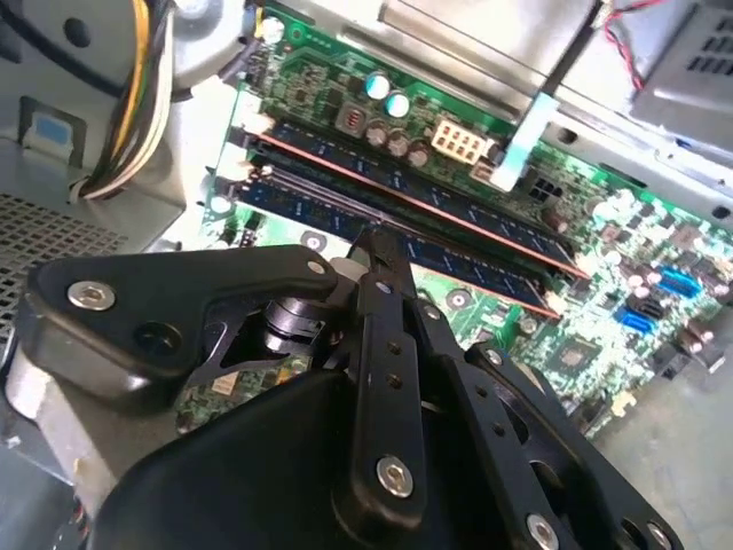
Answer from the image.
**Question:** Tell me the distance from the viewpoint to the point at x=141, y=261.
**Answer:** 8.2 cm

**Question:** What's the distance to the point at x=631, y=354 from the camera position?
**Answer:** 23.4 cm

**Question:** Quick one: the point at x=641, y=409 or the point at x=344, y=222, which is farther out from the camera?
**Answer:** the point at x=641, y=409

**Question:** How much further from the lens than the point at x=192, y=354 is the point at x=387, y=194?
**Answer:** 11.5 cm

